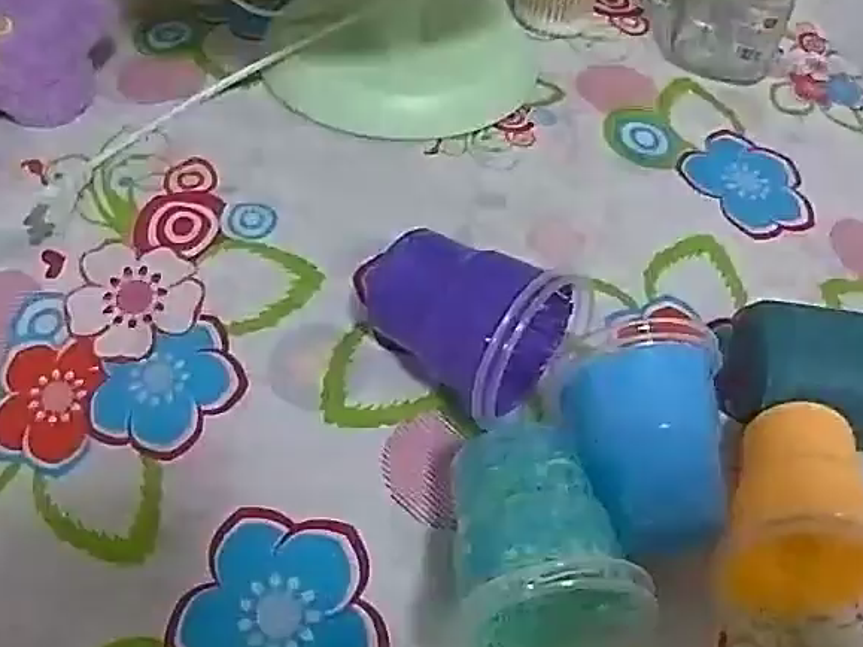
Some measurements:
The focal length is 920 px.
Is it false that the blue cup near (635, 397) sits left of the photo's centre? Answer: yes
The orange cup near (793, 470) would end up on which side, right or left, if the picture were turned through 180°? Answer: left
After turning this image a quarter turn counterclockwise, is the purple cup near (479, 322) below or above the blue cup near (635, 397)? Answer: below
After mirroring the image horizontally, which of the two has the smaller x coordinate, the orange cup near (793, 470) or the purple cup near (479, 322)? Answer: the orange cup
